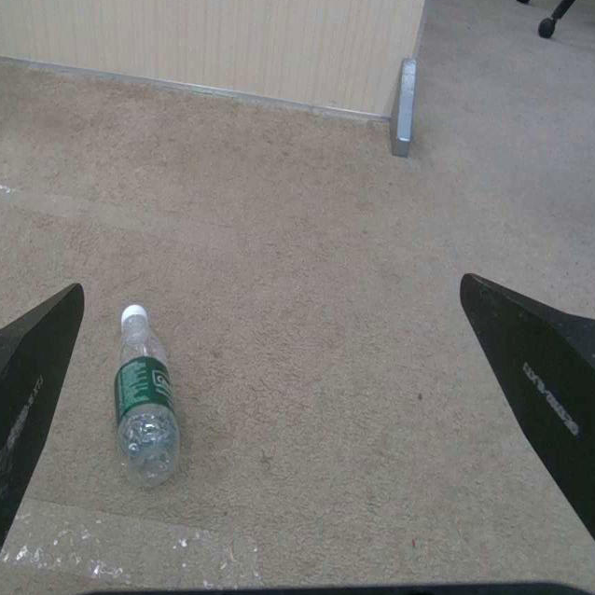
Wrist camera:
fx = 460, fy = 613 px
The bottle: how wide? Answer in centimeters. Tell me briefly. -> Just about 5.9 cm.
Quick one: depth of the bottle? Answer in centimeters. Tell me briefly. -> Close to 44.5 cm.
